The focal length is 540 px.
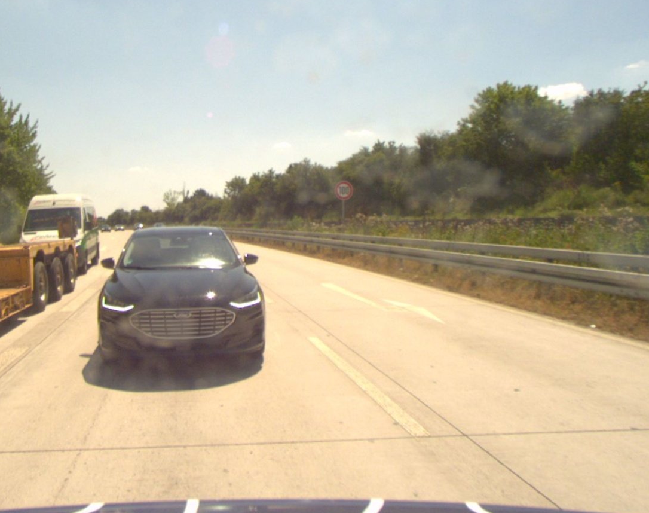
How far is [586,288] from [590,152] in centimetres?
3001

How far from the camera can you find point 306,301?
1095 cm

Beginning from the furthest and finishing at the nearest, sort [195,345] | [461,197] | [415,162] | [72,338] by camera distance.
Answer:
[415,162], [461,197], [72,338], [195,345]

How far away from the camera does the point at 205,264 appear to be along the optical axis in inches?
290

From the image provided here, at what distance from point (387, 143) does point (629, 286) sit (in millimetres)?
56537

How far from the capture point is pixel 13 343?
22.9 feet

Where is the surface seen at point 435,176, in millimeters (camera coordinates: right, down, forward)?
(8767, -6937, 49985)

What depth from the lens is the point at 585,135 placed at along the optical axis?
35.7m

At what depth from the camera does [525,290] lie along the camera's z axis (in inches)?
441

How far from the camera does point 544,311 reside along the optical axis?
9499 mm

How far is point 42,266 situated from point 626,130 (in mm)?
36126

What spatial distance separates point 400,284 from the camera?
13.6 m

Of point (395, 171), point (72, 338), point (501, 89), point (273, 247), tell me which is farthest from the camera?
point (395, 171)

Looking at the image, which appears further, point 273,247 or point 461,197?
point 461,197

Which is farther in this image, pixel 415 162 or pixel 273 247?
pixel 415 162

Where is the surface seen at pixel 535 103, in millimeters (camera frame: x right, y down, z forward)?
(12901, -9969, 39127)

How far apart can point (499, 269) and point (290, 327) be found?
4.41 metres

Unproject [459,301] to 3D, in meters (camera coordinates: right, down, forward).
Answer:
(2.32, 0.81, 11.04)

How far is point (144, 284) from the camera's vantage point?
6011 millimetres

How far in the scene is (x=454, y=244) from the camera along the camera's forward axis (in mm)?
14148

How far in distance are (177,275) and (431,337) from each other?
355cm

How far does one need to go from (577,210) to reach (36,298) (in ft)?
98.1

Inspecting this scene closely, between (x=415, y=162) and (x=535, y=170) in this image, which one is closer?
(x=535, y=170)
